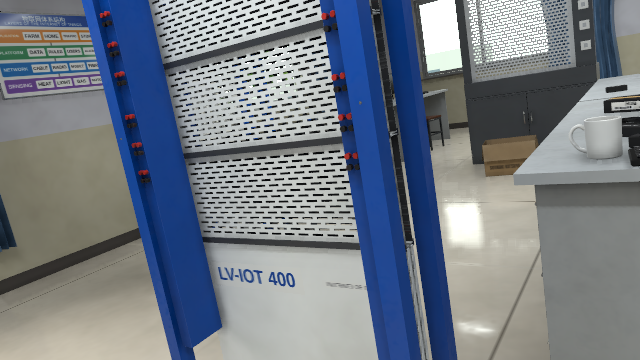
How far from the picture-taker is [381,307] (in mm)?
1089

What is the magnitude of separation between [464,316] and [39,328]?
2.338m

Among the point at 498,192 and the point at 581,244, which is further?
the point at 498,192

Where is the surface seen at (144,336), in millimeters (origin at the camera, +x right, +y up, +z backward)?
(-879, -784, -2372)

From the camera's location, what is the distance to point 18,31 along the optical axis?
3618mm

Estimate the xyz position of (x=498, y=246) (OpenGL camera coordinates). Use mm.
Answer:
(1028, -383, -2729)

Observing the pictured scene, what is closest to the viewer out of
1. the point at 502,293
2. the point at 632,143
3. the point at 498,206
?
the point at 632,143

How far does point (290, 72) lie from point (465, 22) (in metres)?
4.084

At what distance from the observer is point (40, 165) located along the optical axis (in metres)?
3.722

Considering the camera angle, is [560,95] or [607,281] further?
[560,95]

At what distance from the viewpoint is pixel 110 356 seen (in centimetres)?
222.5

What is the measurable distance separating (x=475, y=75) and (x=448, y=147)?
173.5 cm

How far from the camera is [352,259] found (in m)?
1.285

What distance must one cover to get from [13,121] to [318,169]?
328.6 centimetres

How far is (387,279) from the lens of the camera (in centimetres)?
103.7

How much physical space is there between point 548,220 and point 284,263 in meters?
0.734

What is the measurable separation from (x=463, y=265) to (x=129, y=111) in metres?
1.881

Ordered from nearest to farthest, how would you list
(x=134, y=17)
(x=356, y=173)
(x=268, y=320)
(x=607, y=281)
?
(x=356, y=173), (x=607, y=281), (x=134, y=17), (x=268, y=320)

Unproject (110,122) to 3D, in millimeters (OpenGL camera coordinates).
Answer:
(-1870, 513, -4228)

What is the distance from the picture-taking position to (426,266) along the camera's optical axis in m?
1.232

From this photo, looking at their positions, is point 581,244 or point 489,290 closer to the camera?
point 581,244

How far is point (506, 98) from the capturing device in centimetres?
474.5

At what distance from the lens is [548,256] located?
119.2 cm
